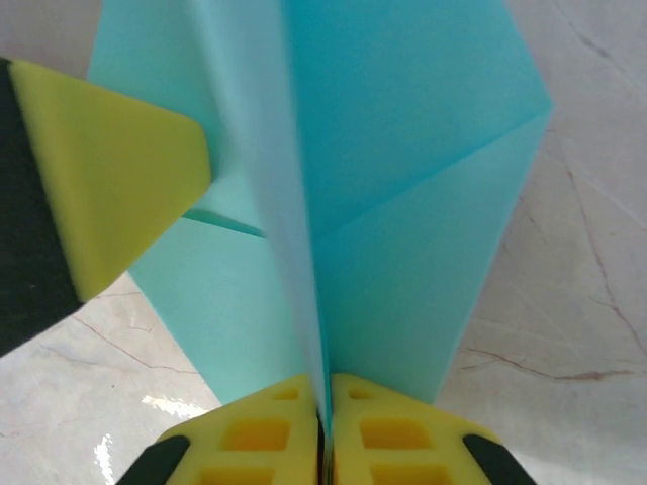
Guess how far the spot at 277,267 is from the lens. Measure in cm. 9.4
Guess how far the spot at 385,408 is from the lens. Measure in cm. 7.2
Guess how far the spot at 488,325 is from the lens. Measure in cm. 8.3
